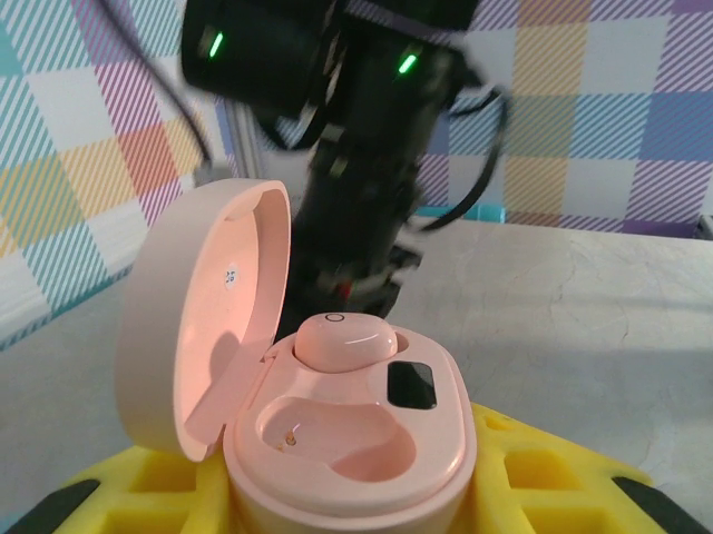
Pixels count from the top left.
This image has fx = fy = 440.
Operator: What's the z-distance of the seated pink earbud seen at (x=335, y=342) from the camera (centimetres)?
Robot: 8.3cm
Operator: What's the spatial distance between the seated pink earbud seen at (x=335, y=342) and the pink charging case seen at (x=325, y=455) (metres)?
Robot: 0.023m
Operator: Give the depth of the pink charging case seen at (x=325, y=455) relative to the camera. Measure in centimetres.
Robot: 6.5cm
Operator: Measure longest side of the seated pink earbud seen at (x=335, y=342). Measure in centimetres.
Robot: 2.0cm
